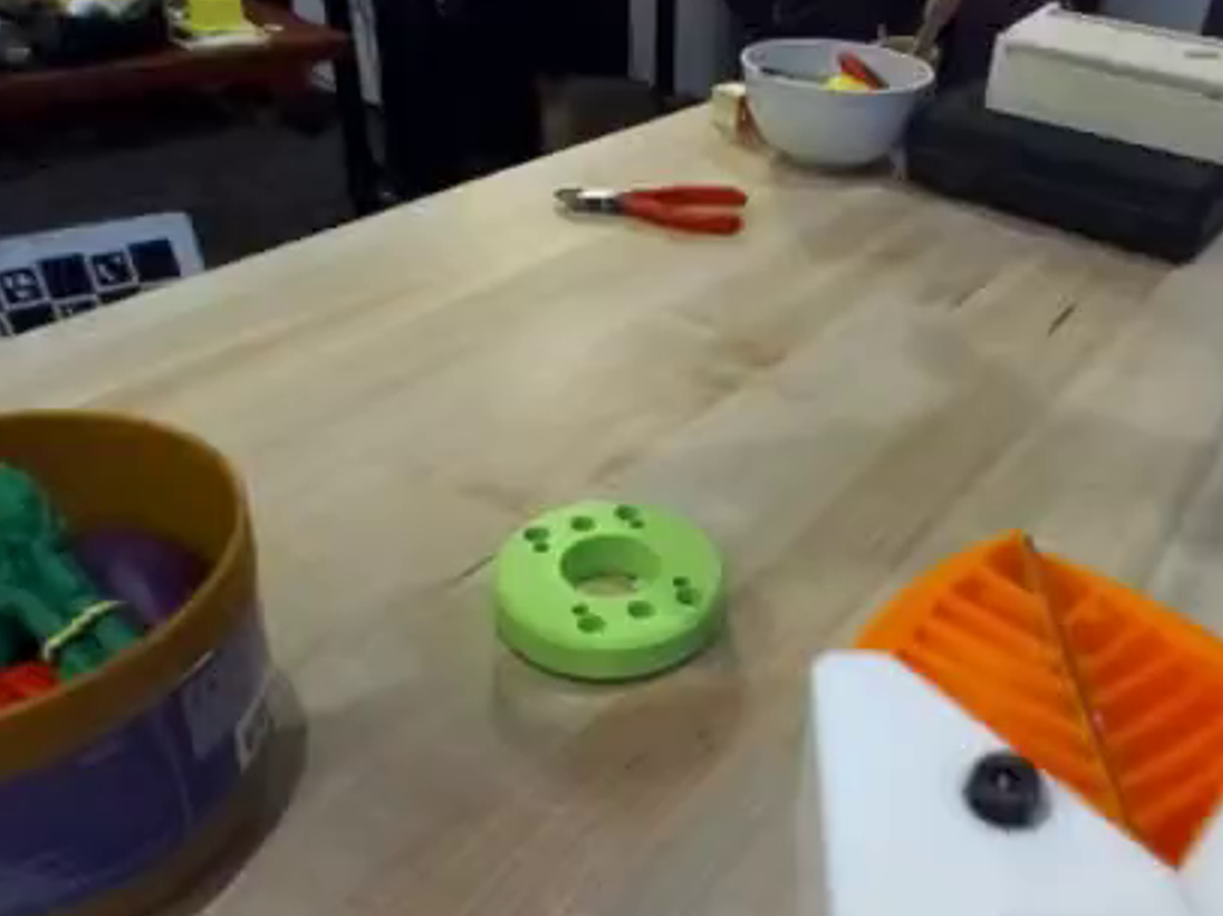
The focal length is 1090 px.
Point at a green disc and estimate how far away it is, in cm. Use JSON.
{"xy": [605, 566], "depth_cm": 43.3}
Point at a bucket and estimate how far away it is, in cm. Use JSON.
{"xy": [19, 827], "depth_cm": 25.4}
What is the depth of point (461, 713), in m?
0.377
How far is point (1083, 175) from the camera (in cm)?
76.3
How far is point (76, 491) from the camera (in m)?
0.344
